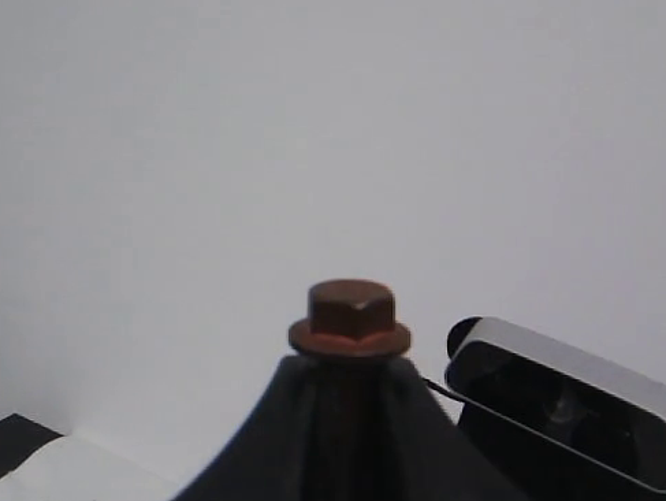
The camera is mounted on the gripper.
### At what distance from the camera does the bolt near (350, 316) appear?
Maybe 106 millimeters.

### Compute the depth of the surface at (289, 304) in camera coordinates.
It's about 639 millimeters away.

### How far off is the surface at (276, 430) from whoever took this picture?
About 90 millimeters.

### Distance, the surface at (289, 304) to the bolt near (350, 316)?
approx 536 millimeters

